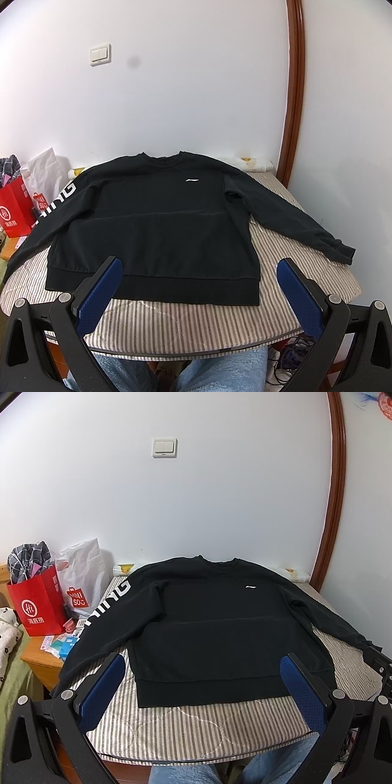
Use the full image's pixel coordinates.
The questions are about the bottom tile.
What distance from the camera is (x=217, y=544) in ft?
2.476

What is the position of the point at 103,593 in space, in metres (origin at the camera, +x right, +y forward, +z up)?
(-0.378, 0.690, -0.016)

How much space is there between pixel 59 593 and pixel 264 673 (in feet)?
2.565

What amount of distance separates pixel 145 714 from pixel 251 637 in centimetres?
30.2

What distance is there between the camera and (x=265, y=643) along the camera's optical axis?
413 millimetres

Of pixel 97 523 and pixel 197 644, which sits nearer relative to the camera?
pixel 197 644

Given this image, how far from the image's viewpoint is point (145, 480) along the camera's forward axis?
0.603 metres

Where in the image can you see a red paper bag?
(40, 607)

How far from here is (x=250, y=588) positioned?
0.670m

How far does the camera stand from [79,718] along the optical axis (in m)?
0.051

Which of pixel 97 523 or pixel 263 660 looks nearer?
pixel 263 660

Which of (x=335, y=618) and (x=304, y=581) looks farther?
(x=304, y=581)

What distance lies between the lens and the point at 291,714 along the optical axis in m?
0.262

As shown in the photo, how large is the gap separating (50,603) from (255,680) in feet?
2.398

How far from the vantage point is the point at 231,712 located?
27.8 cm

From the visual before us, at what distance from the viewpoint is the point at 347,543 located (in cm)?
63.2

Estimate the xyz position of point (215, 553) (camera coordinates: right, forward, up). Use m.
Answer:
(0.081, 0.773, 0.144)

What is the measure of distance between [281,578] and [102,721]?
767 millimetres
